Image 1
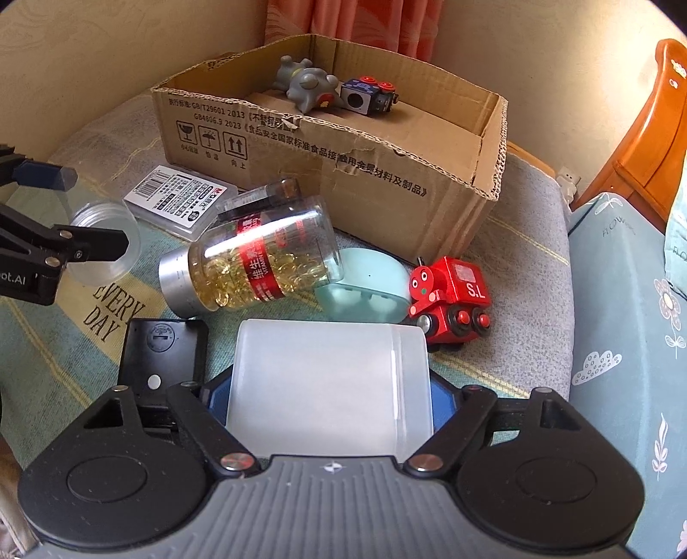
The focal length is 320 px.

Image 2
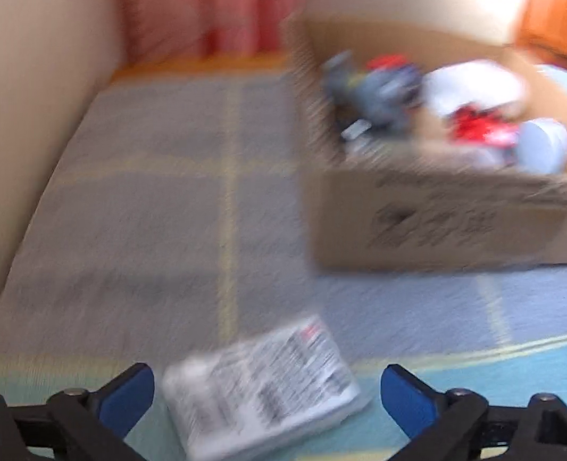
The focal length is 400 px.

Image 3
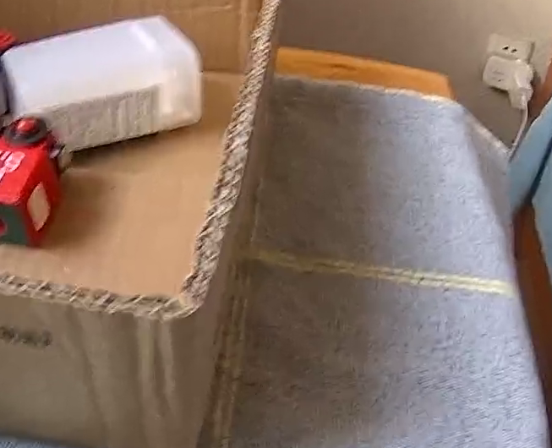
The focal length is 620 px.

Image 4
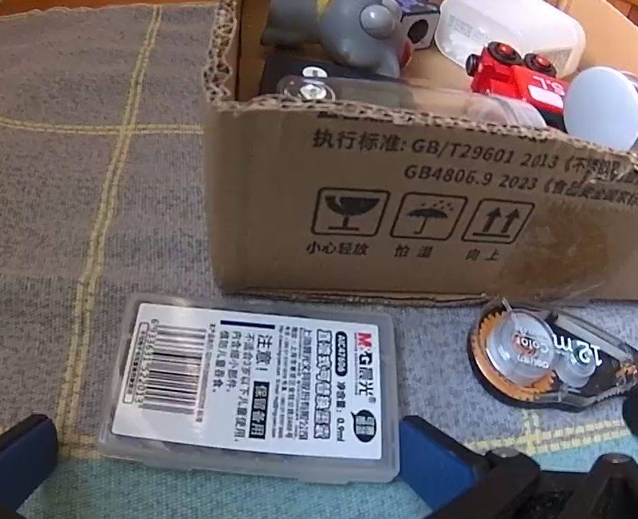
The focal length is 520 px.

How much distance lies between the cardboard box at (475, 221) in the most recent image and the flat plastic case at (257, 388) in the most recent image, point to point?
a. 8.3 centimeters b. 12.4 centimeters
a. 8.3 centimeters

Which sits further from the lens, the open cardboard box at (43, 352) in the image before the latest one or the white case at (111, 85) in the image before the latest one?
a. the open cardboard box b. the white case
b. the white case

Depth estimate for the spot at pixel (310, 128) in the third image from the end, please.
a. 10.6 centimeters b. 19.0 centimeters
b. 19.0 centimeters

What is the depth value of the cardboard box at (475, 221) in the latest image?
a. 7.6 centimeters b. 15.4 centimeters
b. 15.4 centimeters

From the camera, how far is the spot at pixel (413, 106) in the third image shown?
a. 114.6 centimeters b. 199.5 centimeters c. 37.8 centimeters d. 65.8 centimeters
c. 37.8 centimeters

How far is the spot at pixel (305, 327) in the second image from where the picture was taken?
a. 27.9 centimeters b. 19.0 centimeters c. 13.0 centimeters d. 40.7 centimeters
b. 19.0 centimeters

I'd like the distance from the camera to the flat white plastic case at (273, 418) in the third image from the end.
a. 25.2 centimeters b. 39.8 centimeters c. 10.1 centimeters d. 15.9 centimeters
d. 15.9 centimeters

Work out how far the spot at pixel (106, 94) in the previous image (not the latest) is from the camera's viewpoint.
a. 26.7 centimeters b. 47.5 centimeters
a. 26.7 centimeters

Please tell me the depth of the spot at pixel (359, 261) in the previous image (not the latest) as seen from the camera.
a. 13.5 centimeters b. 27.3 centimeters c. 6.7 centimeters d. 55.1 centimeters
b. 27.3 centimeters

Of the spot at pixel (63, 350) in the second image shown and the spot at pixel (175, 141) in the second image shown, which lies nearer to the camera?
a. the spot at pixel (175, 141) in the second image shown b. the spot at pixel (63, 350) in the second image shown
b. the spot at pixel (63, 350) in the second image shown

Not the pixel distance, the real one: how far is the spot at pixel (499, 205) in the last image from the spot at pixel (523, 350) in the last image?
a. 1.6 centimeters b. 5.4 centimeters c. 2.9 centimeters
b. 5.4 centimeters

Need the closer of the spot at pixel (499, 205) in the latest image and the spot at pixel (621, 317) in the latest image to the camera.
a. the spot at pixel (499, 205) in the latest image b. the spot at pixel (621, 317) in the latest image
a. the spot at pixel (499, 205) in the latest image

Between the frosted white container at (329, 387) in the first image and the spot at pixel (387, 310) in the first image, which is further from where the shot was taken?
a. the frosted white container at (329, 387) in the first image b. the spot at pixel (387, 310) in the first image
b. the spot at pixel (387, 310) in the first image

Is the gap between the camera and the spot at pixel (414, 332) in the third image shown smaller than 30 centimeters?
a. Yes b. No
a. Yes

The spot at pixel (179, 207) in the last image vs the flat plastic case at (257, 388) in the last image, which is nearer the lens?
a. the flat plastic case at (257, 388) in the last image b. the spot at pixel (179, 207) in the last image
a. the flat plastic case at (257, 388) in the last image

